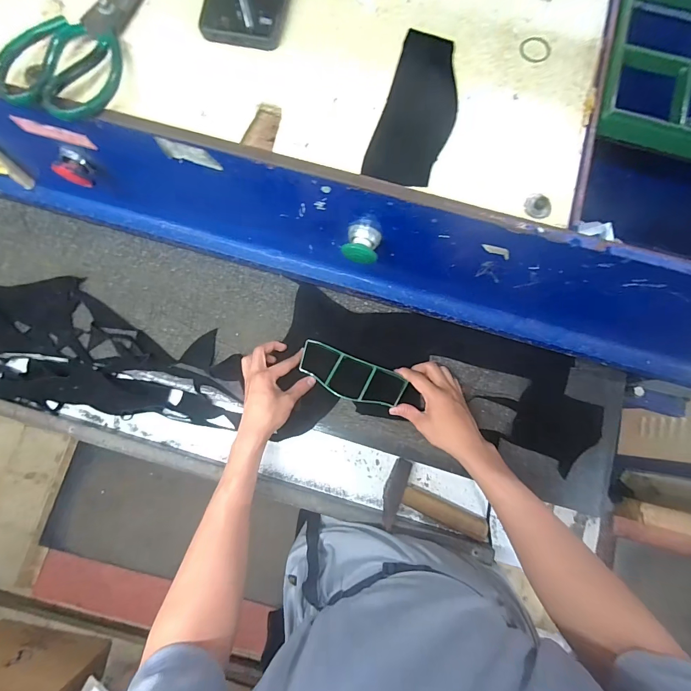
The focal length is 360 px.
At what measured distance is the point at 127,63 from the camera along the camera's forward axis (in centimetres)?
33.7

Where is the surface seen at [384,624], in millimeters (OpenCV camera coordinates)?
(34, 239, 307)

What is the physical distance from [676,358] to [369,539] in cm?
47.9

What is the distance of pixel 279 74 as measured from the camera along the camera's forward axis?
33.6 cm

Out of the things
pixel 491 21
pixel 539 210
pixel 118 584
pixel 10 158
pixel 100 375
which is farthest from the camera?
pixel 118 584

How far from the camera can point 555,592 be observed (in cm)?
37.8

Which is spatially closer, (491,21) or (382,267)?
(491,21)

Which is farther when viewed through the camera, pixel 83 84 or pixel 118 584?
pixel 118 584

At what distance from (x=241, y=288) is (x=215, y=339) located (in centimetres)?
9.7

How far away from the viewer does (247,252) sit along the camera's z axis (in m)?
0.50

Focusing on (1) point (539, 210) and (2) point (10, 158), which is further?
(2) point (10, 158)

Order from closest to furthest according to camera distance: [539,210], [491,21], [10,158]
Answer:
1. [539,210]
2. [491,21]
3. [10,158]

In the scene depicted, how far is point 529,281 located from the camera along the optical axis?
384 millimetres

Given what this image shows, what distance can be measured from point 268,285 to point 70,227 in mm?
361

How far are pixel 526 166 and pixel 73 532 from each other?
1727 millimetres

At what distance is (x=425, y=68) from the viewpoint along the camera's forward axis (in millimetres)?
336

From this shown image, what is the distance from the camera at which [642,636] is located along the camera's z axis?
1.074 feet

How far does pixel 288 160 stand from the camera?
316 mm

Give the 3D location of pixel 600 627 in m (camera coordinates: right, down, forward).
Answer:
(0.246, 0.271, 0.344)

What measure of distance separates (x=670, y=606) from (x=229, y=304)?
1.97 m

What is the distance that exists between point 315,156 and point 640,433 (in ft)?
5.28

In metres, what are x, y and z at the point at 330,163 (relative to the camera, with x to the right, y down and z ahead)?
(-0.013, -0.162, 0.318)

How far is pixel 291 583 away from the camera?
1.602 feet
